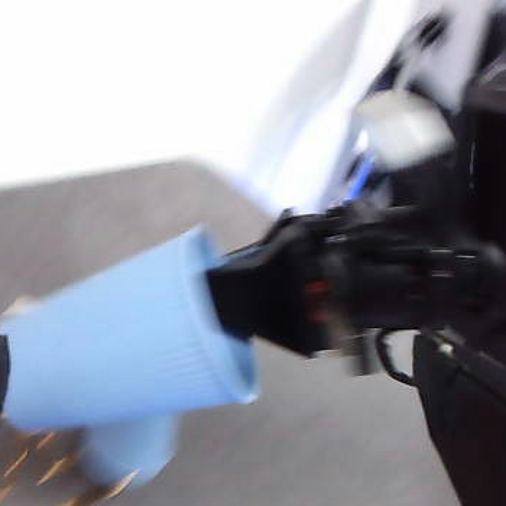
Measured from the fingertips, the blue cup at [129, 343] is 9 in away.
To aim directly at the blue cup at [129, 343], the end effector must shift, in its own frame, down.
